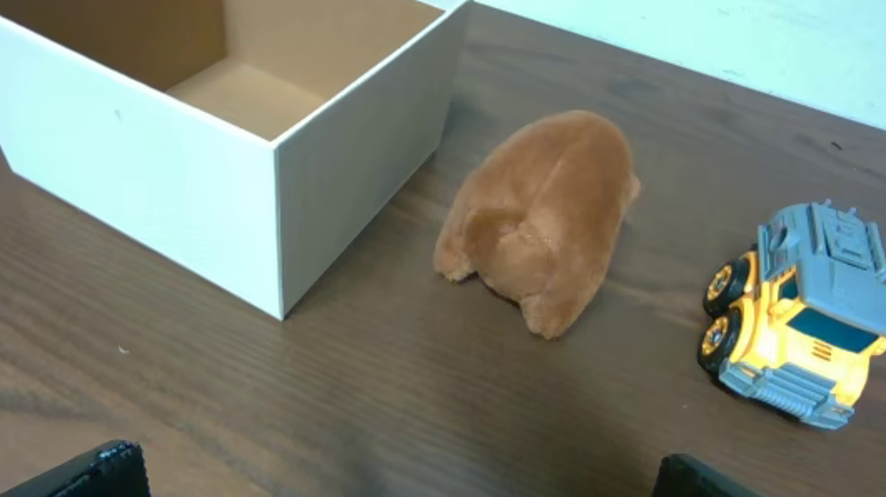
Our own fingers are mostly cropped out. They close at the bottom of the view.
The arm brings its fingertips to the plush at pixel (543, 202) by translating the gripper 65 millimeters to the right, 7 millimeters up and 166 millimeters forward.
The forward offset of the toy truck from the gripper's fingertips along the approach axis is 145 millimeters.
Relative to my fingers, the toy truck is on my right.
